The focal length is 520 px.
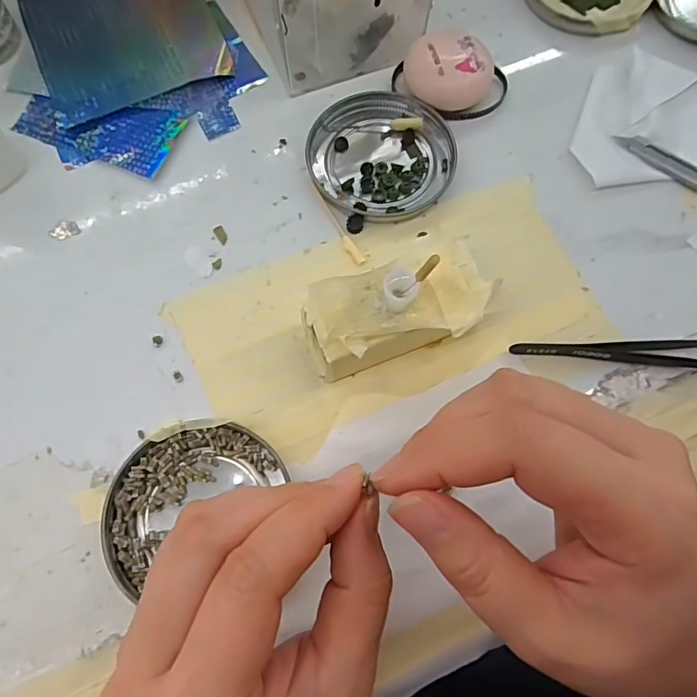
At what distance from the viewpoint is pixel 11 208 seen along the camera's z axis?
0.280 m

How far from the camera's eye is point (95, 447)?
24.0 centimetres

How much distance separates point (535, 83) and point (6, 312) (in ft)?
1.029

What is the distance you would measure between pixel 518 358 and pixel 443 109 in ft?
0.476

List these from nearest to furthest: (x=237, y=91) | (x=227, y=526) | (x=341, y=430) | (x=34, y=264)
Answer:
(x=227, y=526), (x=341, y=430), (x=34, y=264), (x=237, y=91)

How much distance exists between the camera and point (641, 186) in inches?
11.07

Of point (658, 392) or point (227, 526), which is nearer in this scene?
point (227, 526)

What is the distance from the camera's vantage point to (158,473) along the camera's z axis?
0.231m

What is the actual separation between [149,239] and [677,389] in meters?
0.273

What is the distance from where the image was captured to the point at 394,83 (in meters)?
0.301

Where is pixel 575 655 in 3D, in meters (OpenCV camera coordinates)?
(0.061, 0.083, 0.140)

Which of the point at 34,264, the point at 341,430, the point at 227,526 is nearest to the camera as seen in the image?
the point at 227,526

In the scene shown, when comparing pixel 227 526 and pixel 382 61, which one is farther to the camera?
pixel 382 61

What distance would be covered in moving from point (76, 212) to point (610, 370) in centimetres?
28.6

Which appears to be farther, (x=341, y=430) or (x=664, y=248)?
(x=664, y=248)

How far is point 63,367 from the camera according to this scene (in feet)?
0.827

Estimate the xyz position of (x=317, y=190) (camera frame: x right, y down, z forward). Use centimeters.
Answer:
(-1.7, -8.5, 28.0)

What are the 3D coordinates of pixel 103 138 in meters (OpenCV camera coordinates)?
(-0.137, -0.117, 0.290)

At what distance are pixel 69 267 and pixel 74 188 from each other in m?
0.048

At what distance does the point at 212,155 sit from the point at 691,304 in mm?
263

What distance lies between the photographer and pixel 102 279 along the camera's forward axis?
0.267 meters

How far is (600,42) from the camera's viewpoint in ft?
1.027

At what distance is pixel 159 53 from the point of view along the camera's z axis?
0.993 ft
